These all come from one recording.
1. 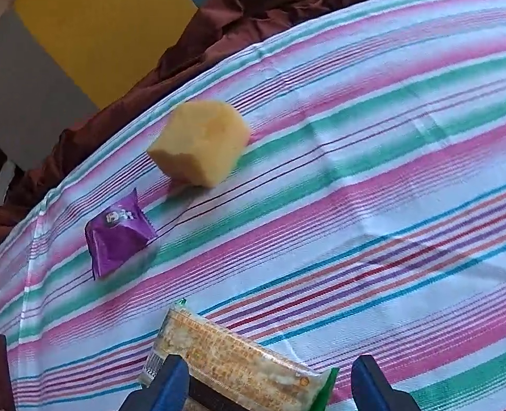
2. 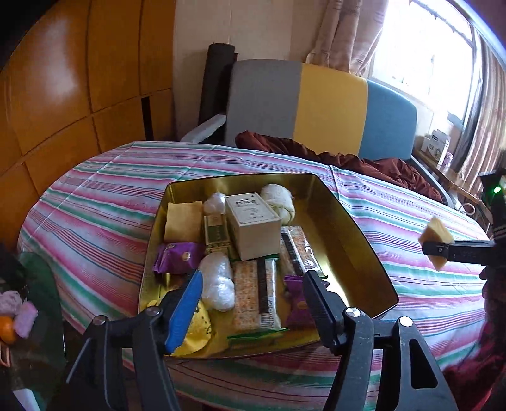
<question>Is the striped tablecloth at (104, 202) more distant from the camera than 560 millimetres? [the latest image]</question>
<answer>No</answer>
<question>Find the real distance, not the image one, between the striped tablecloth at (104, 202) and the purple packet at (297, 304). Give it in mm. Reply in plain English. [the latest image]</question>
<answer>Going straight from the striped tablecloth at (104, 202) to the purple packet at (297, 304) covers 426 millimetres.</answer>
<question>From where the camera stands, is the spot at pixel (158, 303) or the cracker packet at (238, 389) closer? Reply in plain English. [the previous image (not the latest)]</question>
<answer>Between the spot at pixel (158, 303) and the cracker packet at (238, 389), the one closer to the camera is the cracker packet at (238, 389).</answer>
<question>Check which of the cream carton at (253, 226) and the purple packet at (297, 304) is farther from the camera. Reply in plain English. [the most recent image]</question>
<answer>Depth comparison of the cream carton at (253, 226) and the purple packet at (297, 304): the farther is the cream carton.</answer>
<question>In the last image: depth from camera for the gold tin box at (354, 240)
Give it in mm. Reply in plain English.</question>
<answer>The z-distance from the camera to the gold tin box at (354, 240) is 252 millimetres.</answer>
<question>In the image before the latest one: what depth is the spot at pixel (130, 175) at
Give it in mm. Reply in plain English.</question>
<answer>Along the camera's viewing axis, the spot at pixel (130, 175) is 298 millimetres out.</answer>
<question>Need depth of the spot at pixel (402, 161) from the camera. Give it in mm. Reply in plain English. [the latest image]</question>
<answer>From the lens, the spot at pixel (402, 161) is about 595 millimetres away.</answer>
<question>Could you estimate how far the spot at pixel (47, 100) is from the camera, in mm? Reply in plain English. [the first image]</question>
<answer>The camera's distance to the spot at pixel (47, 100) comes out to 787 millimetres.</answer>
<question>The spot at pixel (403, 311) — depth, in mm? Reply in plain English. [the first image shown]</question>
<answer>The scene depth at the spot at pixel (403, 311) is 130 millimetres.</answer>
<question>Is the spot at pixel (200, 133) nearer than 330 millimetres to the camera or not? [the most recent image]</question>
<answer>No</answer>
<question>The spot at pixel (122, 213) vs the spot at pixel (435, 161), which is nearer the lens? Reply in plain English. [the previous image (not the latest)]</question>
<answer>Out of the spot at pixel (122, 213) and the spot at pixel (435, 161), closest to the camera is the spot at pixel (435, 161).</answer>
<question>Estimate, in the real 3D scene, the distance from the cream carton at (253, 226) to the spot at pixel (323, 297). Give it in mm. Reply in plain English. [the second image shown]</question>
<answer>The Euclidean distance from the cream carton at (253, 226) to the spot at pixel (323, 297) measures 140 millimetres.</answer>
